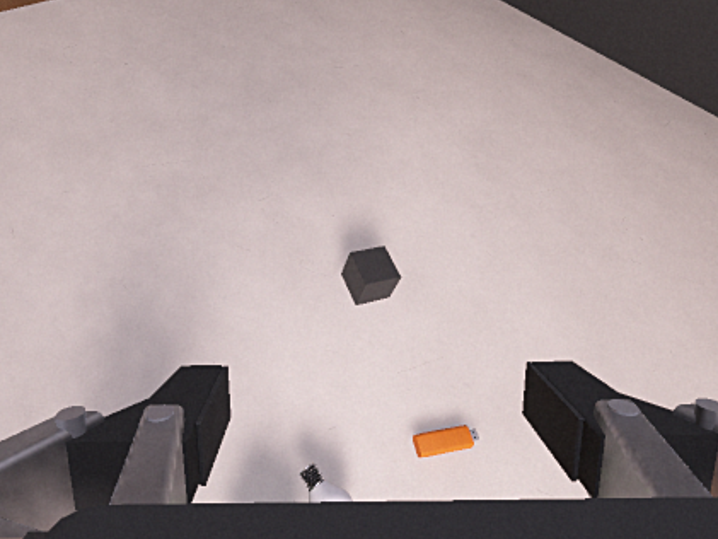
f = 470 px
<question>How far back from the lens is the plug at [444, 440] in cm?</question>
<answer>It's about 33.0 cm away.</answer>
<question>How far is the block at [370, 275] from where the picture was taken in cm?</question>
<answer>Roughly 36.4 cm from the viewpoint.</answer>
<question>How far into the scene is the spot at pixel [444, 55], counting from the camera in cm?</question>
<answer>About 66.7 cm from the camera.</answer>
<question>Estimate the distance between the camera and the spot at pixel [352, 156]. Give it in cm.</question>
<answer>It's 48.9 cm away.</answer>
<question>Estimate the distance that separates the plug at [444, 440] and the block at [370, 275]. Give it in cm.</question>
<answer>About 12.7 cm.</answer>
